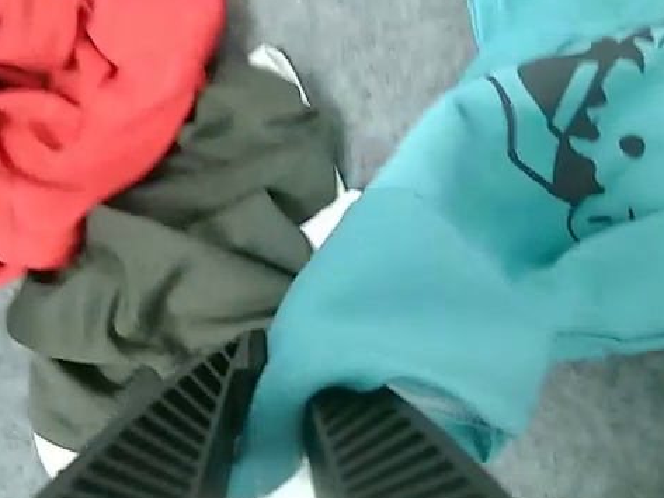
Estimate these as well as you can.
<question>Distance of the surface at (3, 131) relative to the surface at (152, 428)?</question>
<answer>0.270 meters</answer>
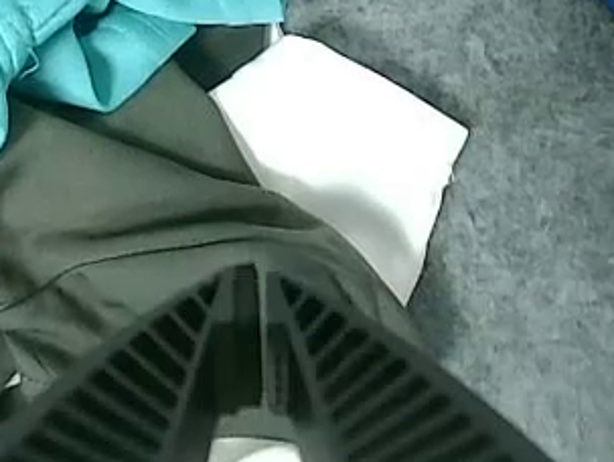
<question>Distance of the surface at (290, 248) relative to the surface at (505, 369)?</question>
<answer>0.086 meters</answer>
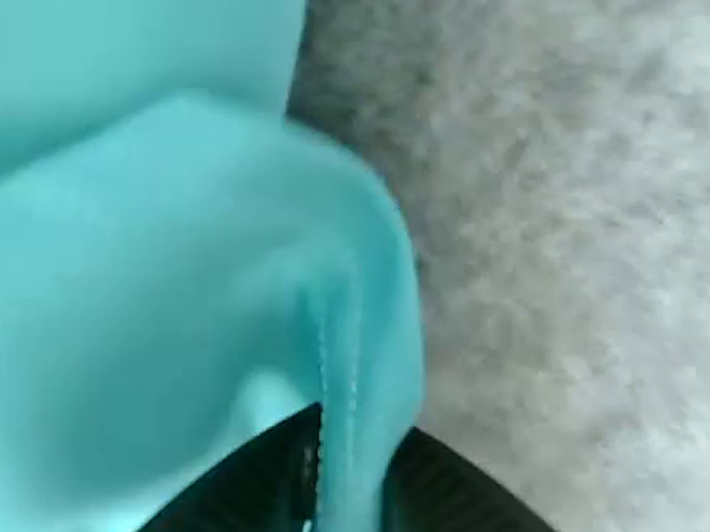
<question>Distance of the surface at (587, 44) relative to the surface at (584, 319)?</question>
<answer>0.053 meters</answer>
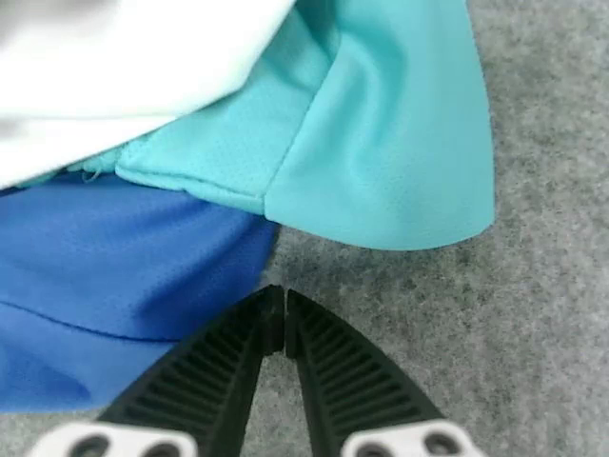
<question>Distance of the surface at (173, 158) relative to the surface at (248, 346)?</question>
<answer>0.057 meters</answer>
